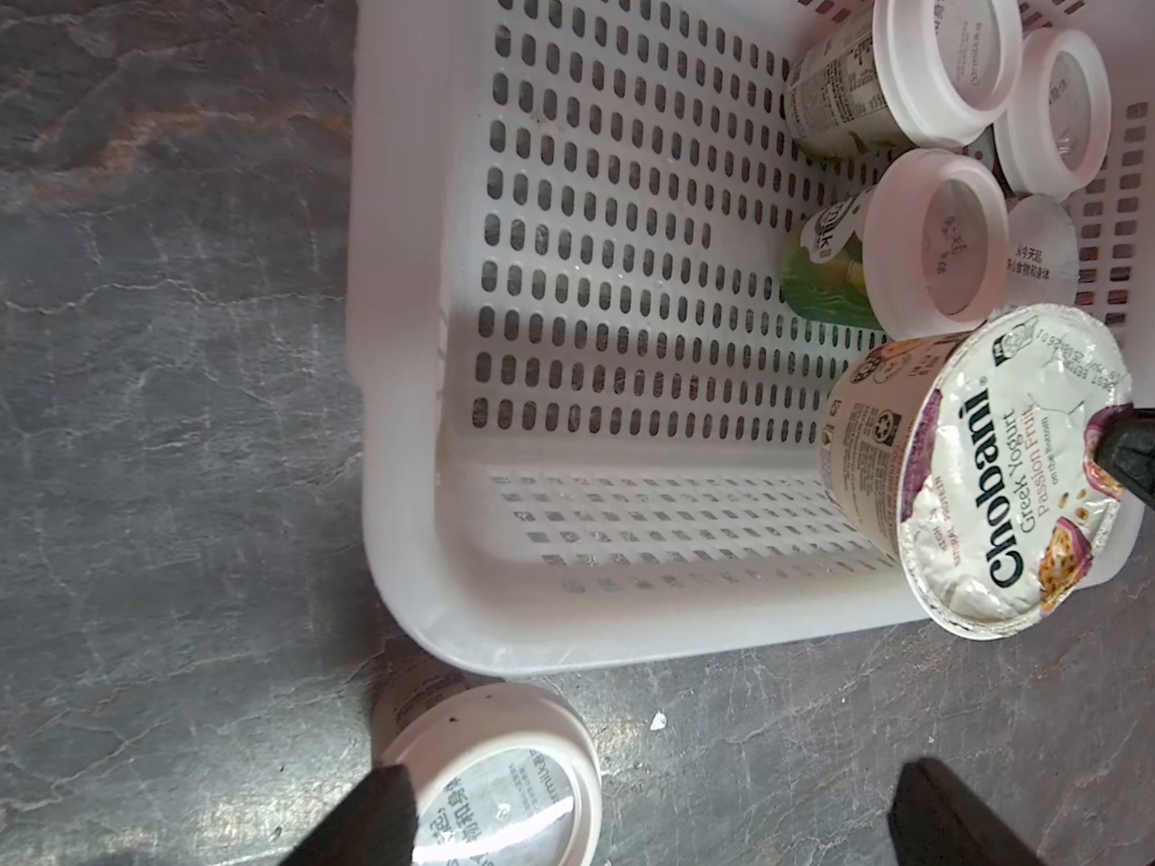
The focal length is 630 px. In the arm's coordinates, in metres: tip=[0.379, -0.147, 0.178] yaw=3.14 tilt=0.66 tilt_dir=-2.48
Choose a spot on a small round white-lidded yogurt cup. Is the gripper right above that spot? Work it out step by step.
Small round white-lidded yogurt cup: pixel (965, 422)
Spot straight below the gripper: (520, 650)
Error right in the picture ≈ 0.120 m
Error up in the picture ≈ 0.046 m
Picture right, in the arm's axes = (cos(yaw), sin(yaw)) = (cos(3.14), sin(3.14)) = (-1.000, 0.002)
Picture up, in the arm's axes = (-sin(yaw), cos(yaw)) = (-0.002, -1.000)
Move = error right × picture right + error up × picture up = 0.120 × (-1.000, 0.002) + 0.046 × (-0.002, -1.000) = (-0.120, -0.046) m
New position = tip + move = (0.379, -0.147) + (-0.120, -0.046) = (0.259, -0.193) m
Distance to move = √((-0.120)² + (-0.046)²) = 0.129 m
Lined up (within 0.02 m)? 0.129 ≥ 0.02, so no
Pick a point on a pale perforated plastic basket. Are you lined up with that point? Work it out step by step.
Pale perforated plastic basket: pixel (596, 379)
Spot straight below the gripper: (520, 650)
Error right in the picture ≈ 0.071 m
Error up in the picture ≈ 0.059 m
Picture right, in the arm's axes = (cos(yaw), sin(yaw)) = (cos(3.14), sin(3.14)) = (-1.000, 0.002)
Picture up, in the arm's axes = (-sin(yaw), cos(yaw)) = (-0.002, -1.000)
Move = error right × picture right + error up × picture up = 0.071 × (-1.000, 0.002) + 0.059 × (-0.002, -1.000) = (-0.071, -0.059) m
New position = tip + move = (0.379, -0.147) + (-0.071, -0.059) = (0.308, -0.206) m
Distance to move = √((-0.071)² + (-0.059)²) = 0.092 m
Lined up (within 0.02 m)? 0.092 ≥ 0.02, so no
